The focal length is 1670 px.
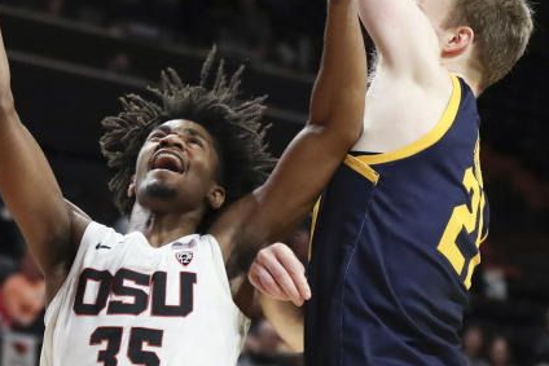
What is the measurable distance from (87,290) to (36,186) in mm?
327

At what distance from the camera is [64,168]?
14.4 m

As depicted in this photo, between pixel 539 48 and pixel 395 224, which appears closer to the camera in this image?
pixel 395 224

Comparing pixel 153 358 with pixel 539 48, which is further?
pixel 539 48

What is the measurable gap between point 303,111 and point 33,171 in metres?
12.0

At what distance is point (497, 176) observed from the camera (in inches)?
793

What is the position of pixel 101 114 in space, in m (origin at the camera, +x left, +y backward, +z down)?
(1.59, -15.25, -0.63)

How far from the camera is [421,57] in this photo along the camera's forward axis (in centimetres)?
422

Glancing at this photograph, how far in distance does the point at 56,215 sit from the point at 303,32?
48.6 ft

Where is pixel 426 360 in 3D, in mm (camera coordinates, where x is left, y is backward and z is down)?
(-368, -4099, 430)

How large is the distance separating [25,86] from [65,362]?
10391mm

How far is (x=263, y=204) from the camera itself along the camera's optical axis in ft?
15.5

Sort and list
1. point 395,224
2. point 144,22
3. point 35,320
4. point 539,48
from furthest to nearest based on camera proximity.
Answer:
point 539,48 → point 144,22 → point 35,320 → point 395,224

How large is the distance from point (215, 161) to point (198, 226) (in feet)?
0.71

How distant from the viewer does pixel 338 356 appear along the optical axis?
4077mm

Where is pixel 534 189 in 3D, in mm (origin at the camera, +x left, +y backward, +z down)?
(-3172, -20600, 75)

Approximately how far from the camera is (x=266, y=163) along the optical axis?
5137 millimetres

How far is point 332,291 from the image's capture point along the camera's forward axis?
412 cm

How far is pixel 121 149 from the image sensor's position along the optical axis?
18.0 feet

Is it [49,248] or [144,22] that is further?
[144,22]

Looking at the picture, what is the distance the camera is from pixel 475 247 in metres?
4.38

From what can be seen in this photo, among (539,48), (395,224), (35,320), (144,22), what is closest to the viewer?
(395,224)

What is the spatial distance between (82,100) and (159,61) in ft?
4.45
